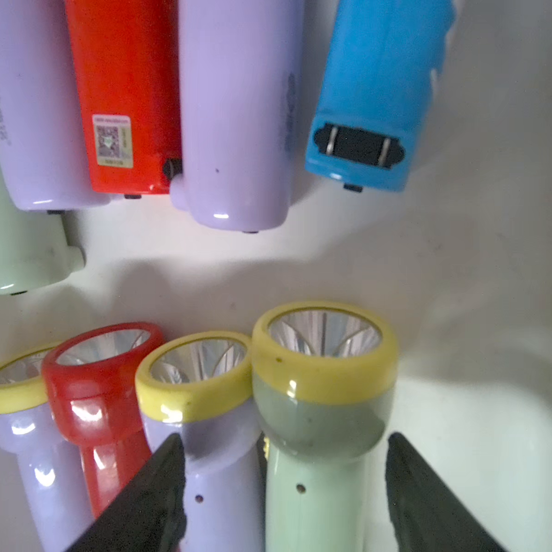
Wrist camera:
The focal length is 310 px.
Operator: is the red flashlight seen at (90,366) left of the jaws
Return a boolean.
Robot: True
Operator: Up or down from the gripper's aim in the wrist cam: how far to the red flashlight seen at (90,366)?
Robot: Up: 0.6 cm
